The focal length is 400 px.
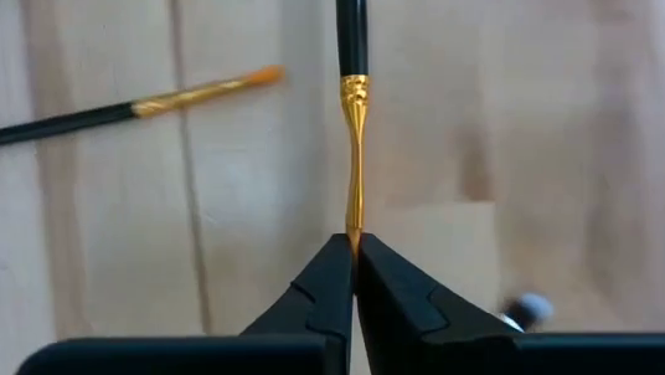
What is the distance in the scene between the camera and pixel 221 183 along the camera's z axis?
116 mm

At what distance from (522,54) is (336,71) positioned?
2.10 inches

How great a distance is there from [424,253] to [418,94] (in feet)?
0.15

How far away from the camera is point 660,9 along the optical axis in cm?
11.6

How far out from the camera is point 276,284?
11.7 cm

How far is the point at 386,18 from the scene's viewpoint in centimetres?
11.5

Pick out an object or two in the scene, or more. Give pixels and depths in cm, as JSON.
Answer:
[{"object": "gold ferrule", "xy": [354, 127], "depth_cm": 11.0}]

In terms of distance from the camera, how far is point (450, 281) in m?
0.12

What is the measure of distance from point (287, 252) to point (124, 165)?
54 millimetres

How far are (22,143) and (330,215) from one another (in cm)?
9.3

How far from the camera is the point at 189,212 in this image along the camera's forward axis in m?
0.12

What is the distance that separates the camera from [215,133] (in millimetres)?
115

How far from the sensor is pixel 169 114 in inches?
4.53

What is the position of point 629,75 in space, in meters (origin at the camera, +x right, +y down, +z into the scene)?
(0.085, -0.032, 0.116)

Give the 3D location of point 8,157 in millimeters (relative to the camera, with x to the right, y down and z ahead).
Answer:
(-95, -9, 115)
